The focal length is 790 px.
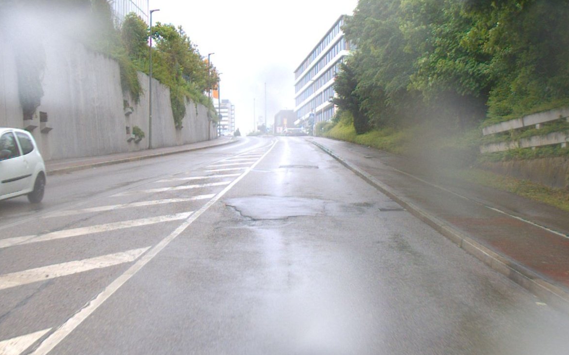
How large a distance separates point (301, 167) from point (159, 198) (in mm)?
13120

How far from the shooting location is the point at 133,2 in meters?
58.1

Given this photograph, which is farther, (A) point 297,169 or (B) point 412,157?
(B) point 412,157

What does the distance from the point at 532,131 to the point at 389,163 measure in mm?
8324

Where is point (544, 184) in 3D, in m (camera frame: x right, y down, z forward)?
(6.21, 0.16, 18.97)

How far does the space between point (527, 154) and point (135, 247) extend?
1478cm

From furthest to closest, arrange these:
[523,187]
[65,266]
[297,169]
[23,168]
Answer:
[297,169], [523,187], [23,168], [65,266]

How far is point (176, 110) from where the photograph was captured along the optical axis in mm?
57124

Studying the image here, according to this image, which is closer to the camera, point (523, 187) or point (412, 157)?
point (523, 187)

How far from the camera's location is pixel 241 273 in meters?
8.39

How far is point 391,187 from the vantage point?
18526 mm

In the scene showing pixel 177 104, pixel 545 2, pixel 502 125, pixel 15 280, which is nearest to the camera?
pixel 15 280

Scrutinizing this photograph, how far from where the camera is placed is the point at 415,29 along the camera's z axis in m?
32.1

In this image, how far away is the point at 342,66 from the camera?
215 feet

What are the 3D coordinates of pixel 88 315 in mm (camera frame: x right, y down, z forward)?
(-1627, 1083, 6564)

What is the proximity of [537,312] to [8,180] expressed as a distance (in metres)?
10.2

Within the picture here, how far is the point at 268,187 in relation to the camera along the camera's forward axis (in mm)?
19886

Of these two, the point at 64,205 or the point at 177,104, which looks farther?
the point at 177,104

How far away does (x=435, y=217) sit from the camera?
12954mm

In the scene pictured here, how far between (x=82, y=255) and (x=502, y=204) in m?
8.23

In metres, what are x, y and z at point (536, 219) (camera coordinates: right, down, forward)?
(3.84, 0.61, 12.14)

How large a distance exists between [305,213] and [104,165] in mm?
16871

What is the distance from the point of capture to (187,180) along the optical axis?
21981 millimetres
